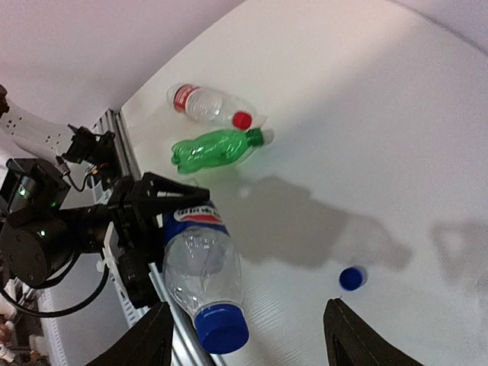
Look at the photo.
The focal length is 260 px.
> Would nudging the camera rightward bring the blue cap at (353, 276) closer to the middle of the view?
(a) yes (b) no
(a) yes
> In a vertically flipped version of this photo, is the blue cap at (353, 276) on the left or right?
(a) left (b) right
(b) right
